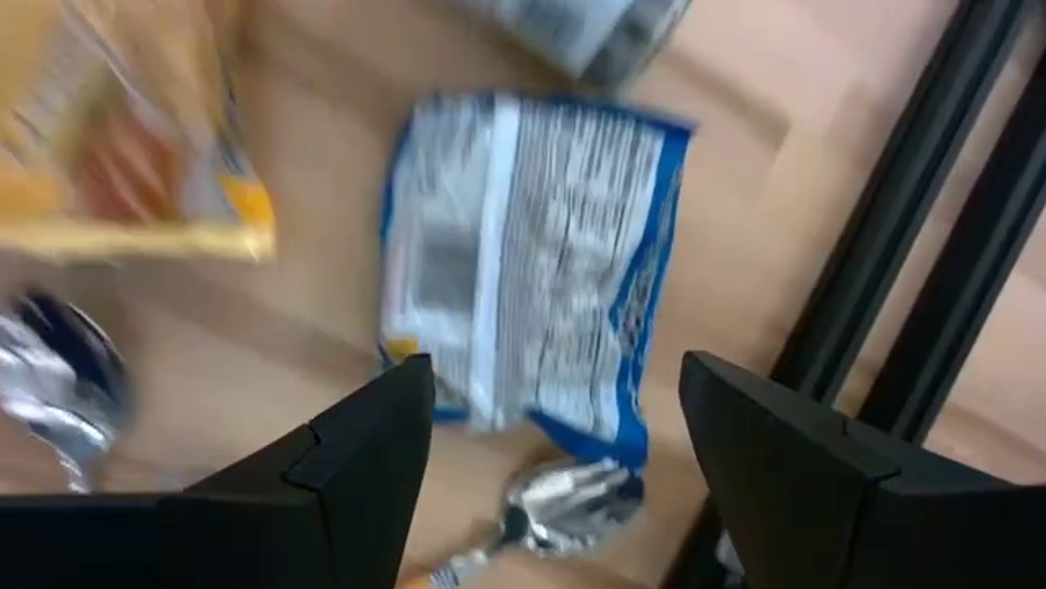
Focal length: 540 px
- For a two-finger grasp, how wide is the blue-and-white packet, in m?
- Approx. 0.107m.
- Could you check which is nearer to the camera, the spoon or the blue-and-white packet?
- The blue-and-white packet.
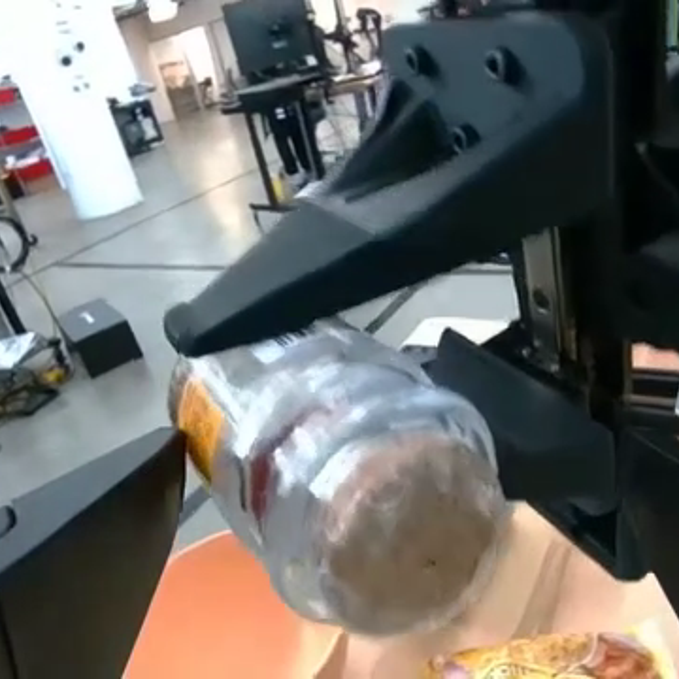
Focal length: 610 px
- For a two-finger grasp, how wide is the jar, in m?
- Approx. 0.038m.
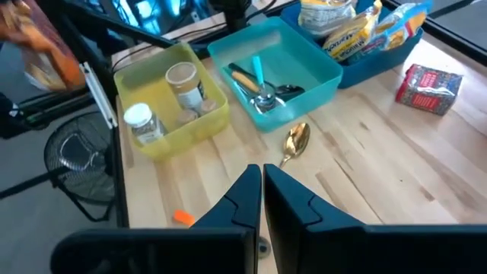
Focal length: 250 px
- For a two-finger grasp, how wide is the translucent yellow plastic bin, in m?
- Approx. 0.188m.
